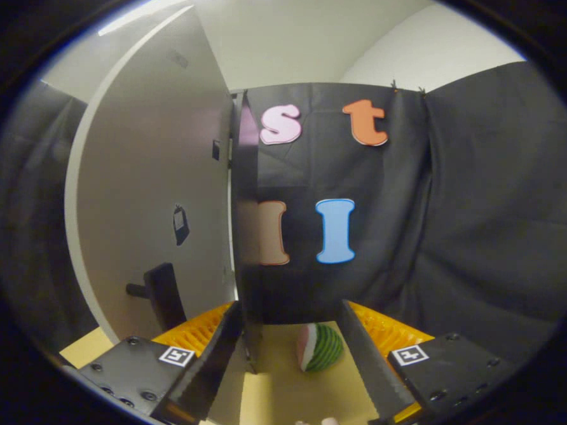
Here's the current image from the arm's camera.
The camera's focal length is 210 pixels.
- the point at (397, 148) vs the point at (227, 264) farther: The point at (397, 148)
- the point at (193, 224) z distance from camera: 287 mm
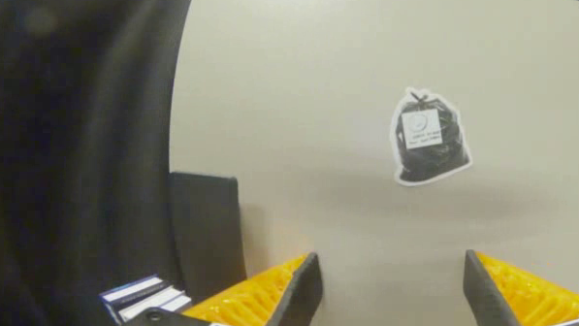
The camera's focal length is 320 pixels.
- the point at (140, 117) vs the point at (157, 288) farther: The point at (140, 117)
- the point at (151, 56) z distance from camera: 827 mm
